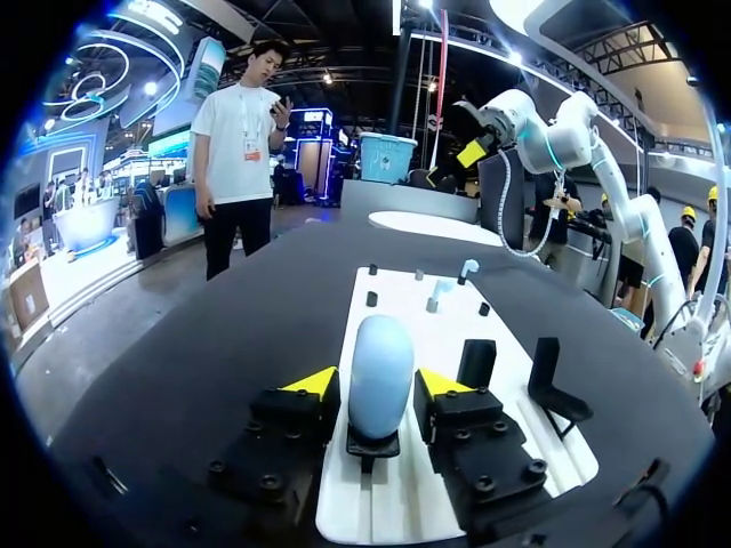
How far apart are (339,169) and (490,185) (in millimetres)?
4577

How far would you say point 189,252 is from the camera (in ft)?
7.200

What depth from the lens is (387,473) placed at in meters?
0.080

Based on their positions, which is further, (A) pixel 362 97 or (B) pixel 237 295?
(A) pixel 362 97

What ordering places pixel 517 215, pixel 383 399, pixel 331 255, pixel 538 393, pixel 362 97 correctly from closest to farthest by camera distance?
pixel 383 399
pixel 538 393
pixel 331 255
pixel 517 215
pixel 362 97

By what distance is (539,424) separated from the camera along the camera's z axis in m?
0.101

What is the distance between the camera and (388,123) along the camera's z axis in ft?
8.249

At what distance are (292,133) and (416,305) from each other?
19.718ft

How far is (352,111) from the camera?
4880 mm

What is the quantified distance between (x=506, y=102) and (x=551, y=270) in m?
0.424

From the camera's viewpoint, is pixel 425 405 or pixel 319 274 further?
pixel 319 274

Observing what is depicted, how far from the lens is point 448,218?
1379 mm

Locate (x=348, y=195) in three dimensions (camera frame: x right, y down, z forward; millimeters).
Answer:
(-162, -492, 1349)

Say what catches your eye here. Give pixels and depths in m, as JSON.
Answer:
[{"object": "small black stand", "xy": [374, 443], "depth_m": 0.076}, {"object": "pale blue rounded earbud case", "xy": [380, 372], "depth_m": 0.077}]

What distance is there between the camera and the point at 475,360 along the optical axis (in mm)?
117

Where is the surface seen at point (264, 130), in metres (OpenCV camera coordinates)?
(-0.533, -0.709, 0.894)

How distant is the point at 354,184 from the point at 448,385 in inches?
54.61

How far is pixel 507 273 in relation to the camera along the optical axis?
1.357 ft
